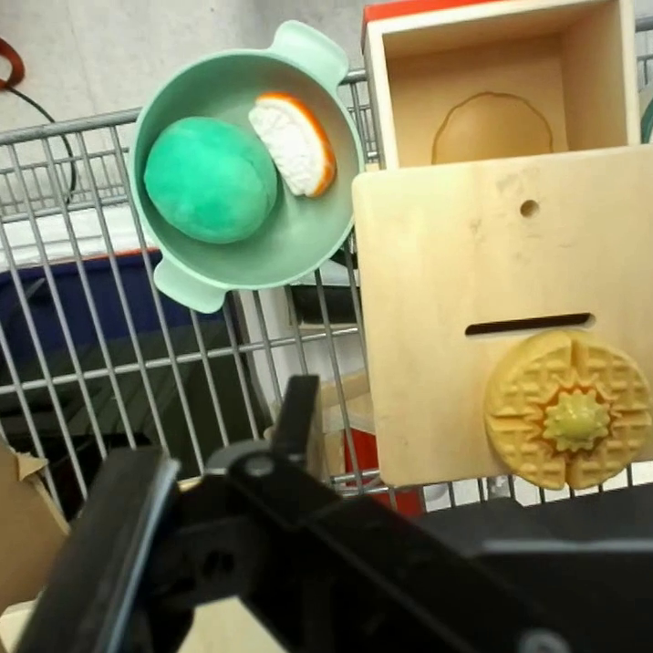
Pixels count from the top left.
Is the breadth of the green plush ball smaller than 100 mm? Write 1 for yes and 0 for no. 1
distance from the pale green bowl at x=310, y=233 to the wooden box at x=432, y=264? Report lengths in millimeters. 102
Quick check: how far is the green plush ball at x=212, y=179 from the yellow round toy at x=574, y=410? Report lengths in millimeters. 199
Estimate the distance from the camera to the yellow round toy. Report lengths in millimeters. 289
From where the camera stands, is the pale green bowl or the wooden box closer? wooden box
